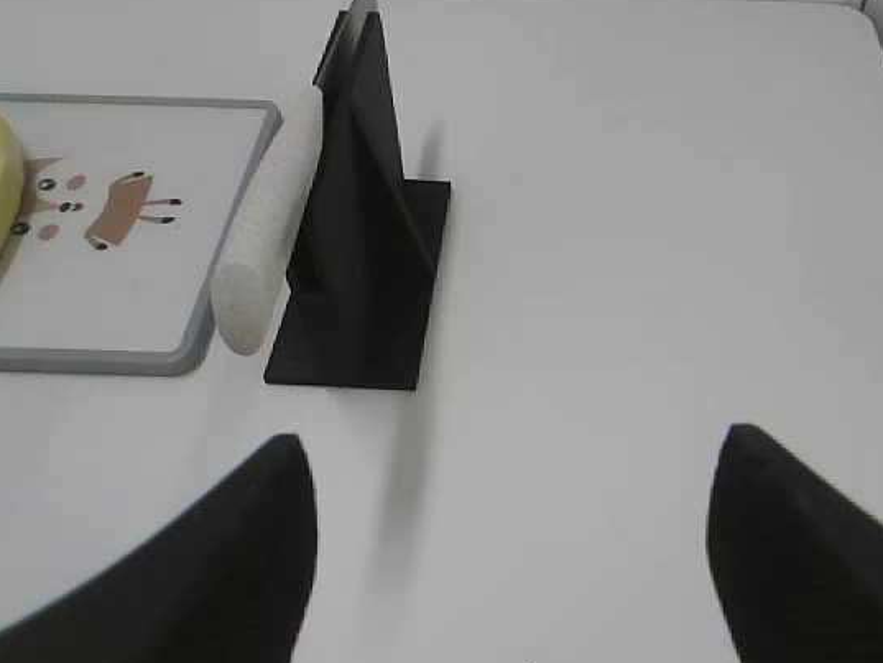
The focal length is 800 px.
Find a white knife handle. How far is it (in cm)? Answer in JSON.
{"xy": [250, 270], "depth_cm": 26.8}
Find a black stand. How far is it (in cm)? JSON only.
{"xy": [364, 265], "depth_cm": 41.0}
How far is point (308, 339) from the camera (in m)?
0.391
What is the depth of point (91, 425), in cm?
40.1
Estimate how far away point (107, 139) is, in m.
0.527
